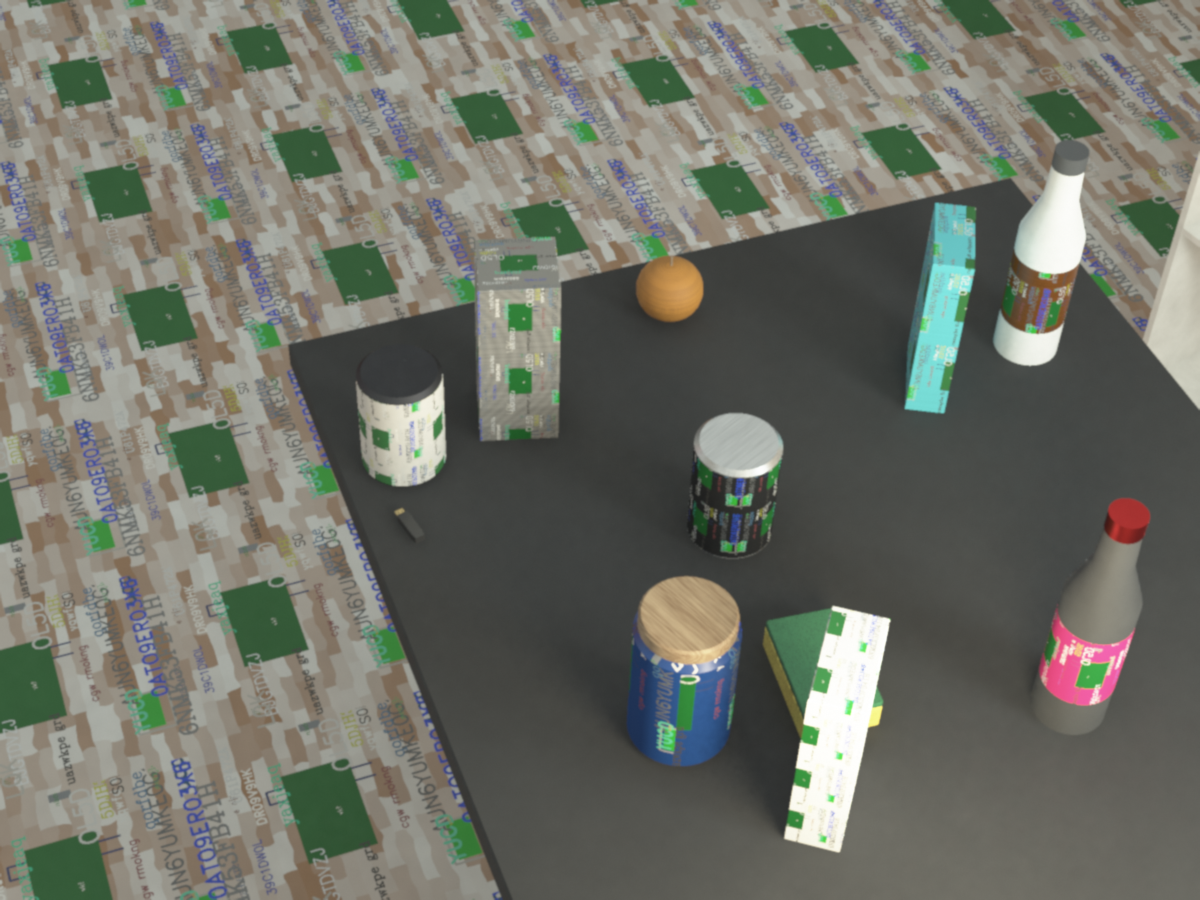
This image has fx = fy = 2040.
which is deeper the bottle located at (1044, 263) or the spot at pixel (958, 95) The spot at pixel (958, 95)
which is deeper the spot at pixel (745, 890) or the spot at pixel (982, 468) The spot at pixel (982, 468)
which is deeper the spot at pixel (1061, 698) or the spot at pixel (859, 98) The spot at pixel (859, 98)
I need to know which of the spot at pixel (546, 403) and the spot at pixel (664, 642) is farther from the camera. The spot at pixel (546, 403)
